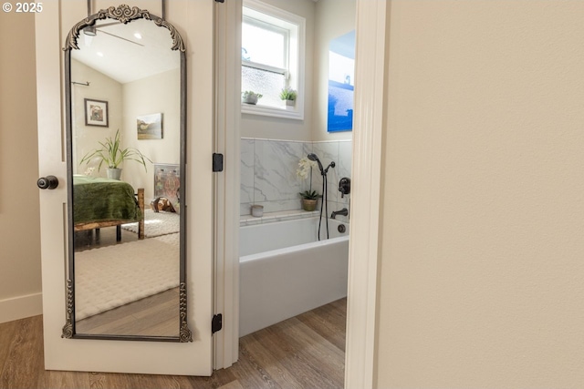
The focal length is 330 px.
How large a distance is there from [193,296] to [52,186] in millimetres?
800

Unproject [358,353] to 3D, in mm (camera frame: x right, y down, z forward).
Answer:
(170, 409, 840)

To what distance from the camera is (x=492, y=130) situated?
23.3 inches

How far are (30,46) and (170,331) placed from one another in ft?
6.35

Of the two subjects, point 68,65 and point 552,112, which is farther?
point 68,65

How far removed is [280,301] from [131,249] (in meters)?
0.96

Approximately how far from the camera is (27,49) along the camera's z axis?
6.58 feet

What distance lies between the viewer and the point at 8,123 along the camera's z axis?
6.48ft

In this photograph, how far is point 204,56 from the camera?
143 centimetres

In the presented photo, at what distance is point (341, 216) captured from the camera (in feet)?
10.3

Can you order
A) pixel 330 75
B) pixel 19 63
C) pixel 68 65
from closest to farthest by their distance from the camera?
pixel 68 65 < pixel 19 63 < pixel 330 75

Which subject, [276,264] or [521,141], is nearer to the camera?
[521,141]

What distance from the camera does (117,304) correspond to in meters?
1.56

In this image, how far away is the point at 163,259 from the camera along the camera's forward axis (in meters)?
1.54

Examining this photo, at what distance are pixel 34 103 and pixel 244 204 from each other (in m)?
1.68

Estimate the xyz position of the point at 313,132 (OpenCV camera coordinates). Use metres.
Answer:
(0.23, -0.66, 3.47)

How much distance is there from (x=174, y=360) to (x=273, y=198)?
1.89 m

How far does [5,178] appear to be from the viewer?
1.99 m

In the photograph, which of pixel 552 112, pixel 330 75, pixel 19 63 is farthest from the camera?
pixel 330 75

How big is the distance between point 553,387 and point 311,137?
310 cm

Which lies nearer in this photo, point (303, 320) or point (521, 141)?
point (521, 141)

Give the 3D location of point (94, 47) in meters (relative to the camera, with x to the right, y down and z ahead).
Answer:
(-0.88, -0.65, 1.45)

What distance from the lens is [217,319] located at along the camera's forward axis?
1581mm
